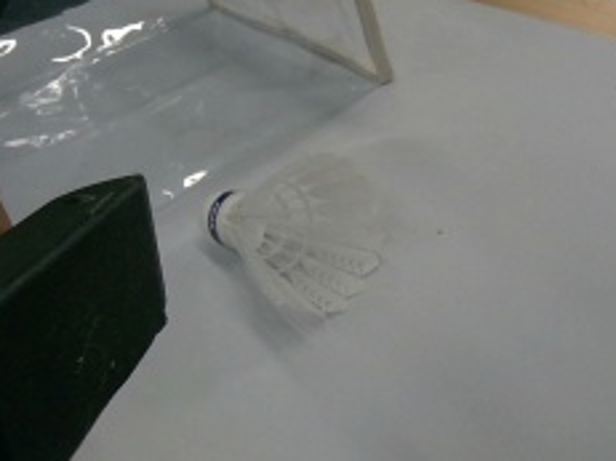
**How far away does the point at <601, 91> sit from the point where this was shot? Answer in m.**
about 0.307m

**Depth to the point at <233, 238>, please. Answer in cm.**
about 26.2cm

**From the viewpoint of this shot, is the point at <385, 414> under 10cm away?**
no

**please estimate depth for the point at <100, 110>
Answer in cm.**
about 39.5cm

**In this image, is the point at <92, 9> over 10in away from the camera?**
yes

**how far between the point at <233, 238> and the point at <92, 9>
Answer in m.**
about 0.344m

